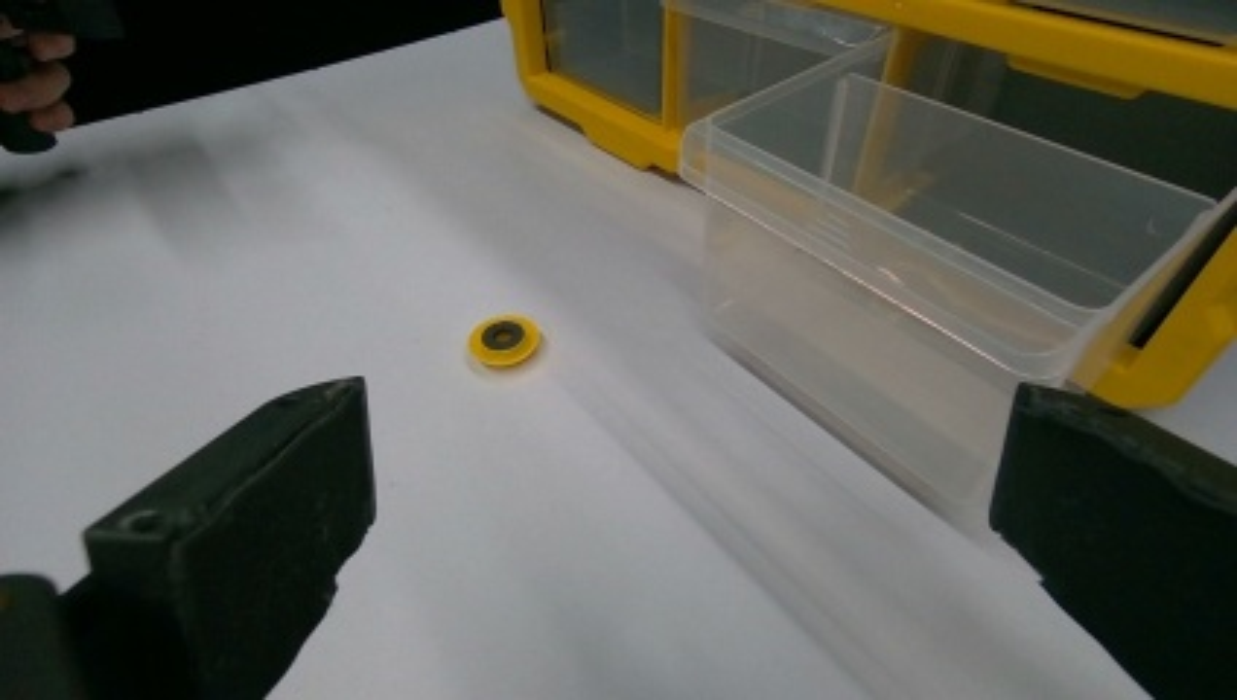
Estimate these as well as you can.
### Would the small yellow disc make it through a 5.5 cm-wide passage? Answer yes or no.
yes

